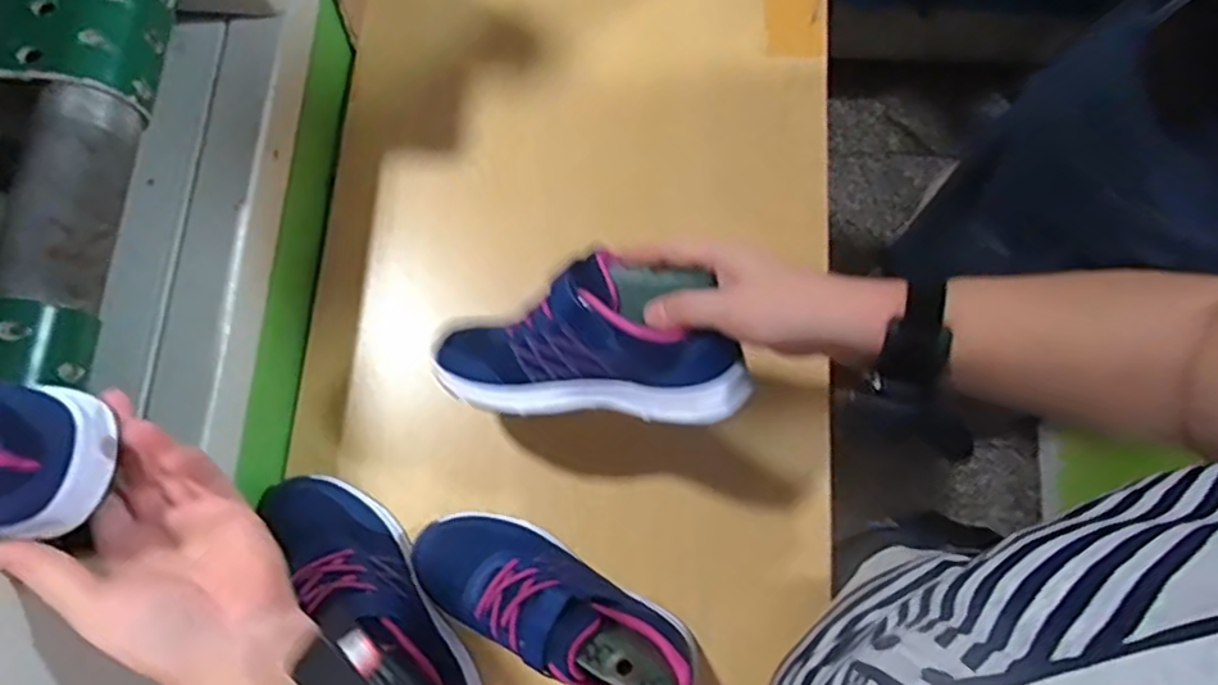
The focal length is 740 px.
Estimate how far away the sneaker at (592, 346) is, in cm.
54.7
